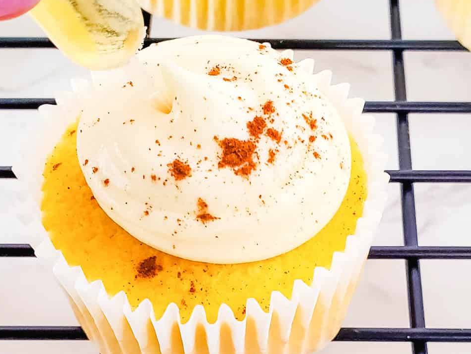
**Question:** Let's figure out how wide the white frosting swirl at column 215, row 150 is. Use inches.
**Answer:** ~2.1 in

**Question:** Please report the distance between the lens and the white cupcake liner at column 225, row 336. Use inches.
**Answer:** ~11.3 in

